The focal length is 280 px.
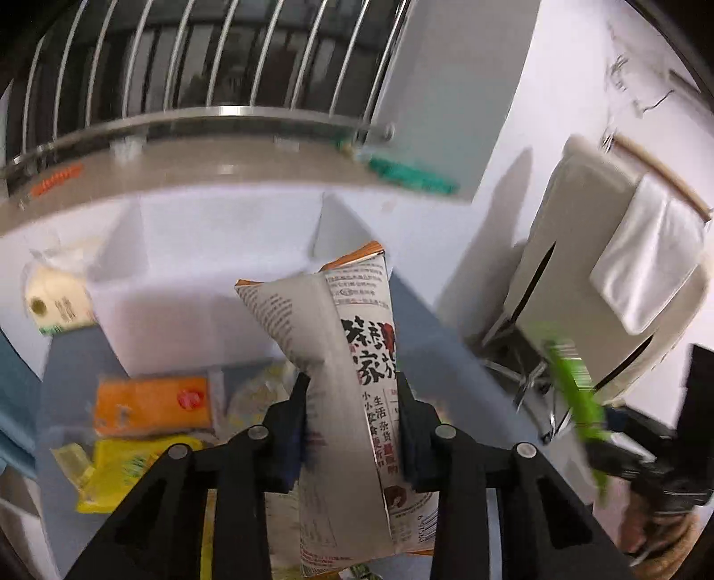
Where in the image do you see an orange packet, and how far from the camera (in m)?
(152,404), 0.190 m

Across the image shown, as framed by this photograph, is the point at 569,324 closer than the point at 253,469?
No

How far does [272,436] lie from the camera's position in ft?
0.25

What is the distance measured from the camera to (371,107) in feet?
2.69

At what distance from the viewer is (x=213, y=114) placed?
537 millimetres

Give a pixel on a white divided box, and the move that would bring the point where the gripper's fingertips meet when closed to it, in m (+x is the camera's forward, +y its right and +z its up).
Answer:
[205, 250], offset (0.234, -0.219, 0.123)

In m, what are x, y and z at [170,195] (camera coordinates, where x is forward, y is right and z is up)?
(0.291, -0.247, 0.155)

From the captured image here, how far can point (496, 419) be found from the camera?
294mm

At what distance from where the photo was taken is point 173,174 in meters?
0.34

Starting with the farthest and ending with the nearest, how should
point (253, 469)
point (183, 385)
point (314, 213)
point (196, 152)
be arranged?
point (196, 152)
point (314, 213)
point (183, 385)
point (253, 469)

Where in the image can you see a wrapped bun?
[54,299]

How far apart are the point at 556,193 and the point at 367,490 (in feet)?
2.37

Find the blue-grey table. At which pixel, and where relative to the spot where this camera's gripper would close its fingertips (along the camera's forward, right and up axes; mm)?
(446, 357), offset (228, 131, -32)

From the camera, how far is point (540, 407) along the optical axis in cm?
108.1

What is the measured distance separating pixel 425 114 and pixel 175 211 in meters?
0.77

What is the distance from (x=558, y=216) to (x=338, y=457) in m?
0.72

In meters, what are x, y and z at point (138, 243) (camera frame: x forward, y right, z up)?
(0.283, -0.290, 0.089)

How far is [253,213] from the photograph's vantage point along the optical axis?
365 mm

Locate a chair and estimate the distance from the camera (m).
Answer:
[569,253], 0.503 m

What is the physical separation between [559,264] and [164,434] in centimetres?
81.1

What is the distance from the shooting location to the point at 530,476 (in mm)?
53

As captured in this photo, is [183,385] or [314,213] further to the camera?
[314,213]

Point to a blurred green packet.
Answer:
(574, 379)
